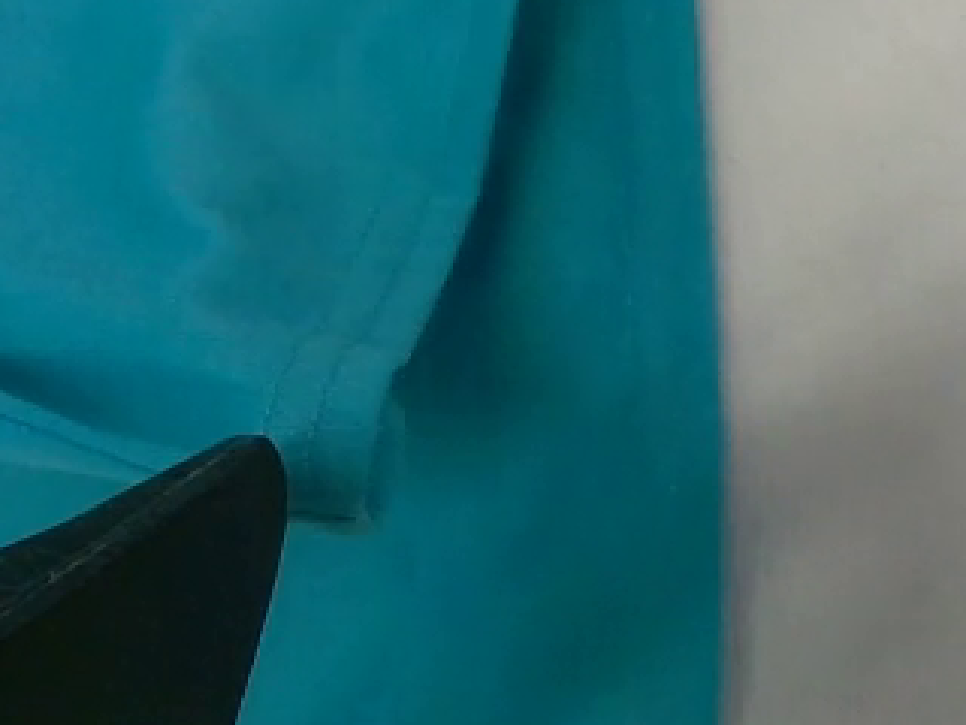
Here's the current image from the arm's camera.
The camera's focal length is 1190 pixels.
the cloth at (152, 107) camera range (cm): 24
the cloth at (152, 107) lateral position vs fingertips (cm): left 10
